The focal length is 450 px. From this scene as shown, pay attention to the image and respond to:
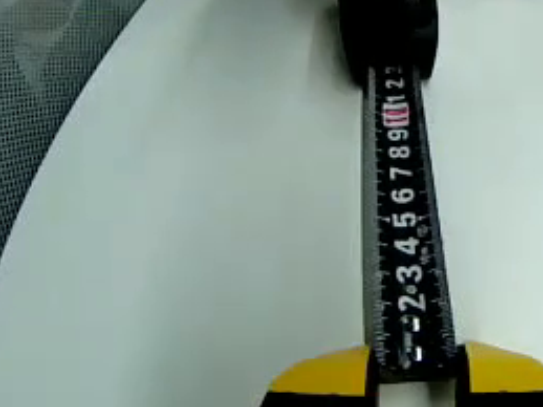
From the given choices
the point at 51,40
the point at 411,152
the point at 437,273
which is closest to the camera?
the point at 437,273

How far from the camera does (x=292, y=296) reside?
152 mm

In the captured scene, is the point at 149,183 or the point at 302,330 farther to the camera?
the point at 149,183

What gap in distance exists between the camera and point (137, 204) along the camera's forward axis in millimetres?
202

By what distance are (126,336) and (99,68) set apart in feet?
0.672

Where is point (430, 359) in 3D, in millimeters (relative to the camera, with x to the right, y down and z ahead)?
(41, 45, 112)

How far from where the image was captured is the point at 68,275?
7.54 inches

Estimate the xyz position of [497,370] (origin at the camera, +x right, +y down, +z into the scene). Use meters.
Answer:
(0.046, 0.039, 0.084)

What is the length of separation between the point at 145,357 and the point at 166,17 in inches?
9.70

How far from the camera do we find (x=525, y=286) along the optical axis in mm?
125

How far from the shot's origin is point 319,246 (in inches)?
6.28

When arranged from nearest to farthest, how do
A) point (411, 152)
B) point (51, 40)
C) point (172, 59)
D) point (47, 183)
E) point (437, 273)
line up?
point (437, 273) → point (411, 152) → point (47, 183) → point (172, 59) → point (51, 40)

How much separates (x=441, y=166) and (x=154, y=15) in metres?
0.260

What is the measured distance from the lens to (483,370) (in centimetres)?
8.5

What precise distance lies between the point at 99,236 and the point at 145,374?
7.2 centimetres

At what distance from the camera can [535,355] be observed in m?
0.112

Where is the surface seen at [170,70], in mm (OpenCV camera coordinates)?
(-65, -77, 261)

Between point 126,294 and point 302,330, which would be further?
point 126,294

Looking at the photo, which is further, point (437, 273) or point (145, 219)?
point (145, 219)

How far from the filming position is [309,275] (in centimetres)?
15.5

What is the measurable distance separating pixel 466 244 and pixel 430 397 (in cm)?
5.5

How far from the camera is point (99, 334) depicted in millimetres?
169

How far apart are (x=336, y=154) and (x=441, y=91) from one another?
5.7 centimetres
